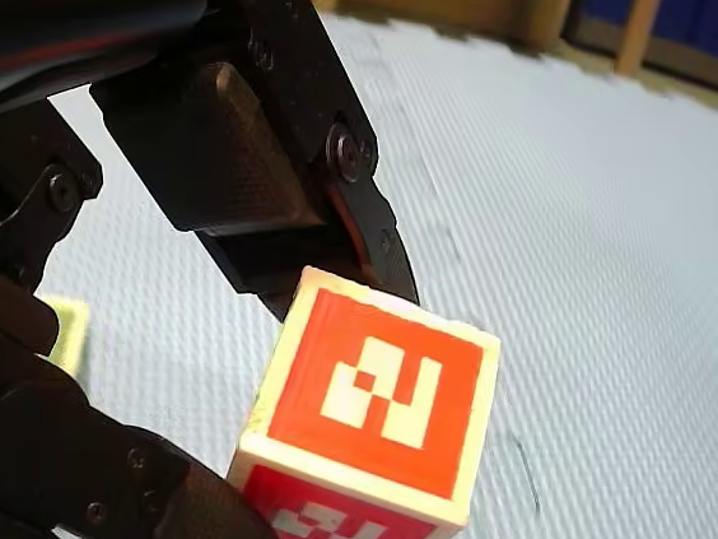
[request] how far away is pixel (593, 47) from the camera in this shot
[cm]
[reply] 243.0
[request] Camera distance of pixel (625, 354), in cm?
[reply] 32.2
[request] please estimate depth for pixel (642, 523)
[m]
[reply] 0.260
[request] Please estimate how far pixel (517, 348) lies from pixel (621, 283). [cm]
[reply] 7.8
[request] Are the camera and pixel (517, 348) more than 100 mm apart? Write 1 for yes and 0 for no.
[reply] 1
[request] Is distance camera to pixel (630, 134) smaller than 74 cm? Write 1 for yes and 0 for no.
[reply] 1
